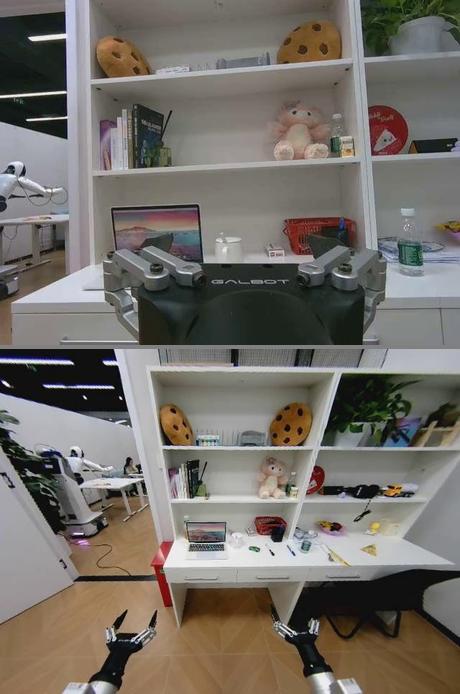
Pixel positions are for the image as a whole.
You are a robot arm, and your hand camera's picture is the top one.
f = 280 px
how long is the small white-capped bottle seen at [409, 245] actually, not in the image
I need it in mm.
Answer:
179
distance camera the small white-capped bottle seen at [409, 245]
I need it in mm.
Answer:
744
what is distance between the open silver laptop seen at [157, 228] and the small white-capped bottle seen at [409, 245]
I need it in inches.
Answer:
29.2
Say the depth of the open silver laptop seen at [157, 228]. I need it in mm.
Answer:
929
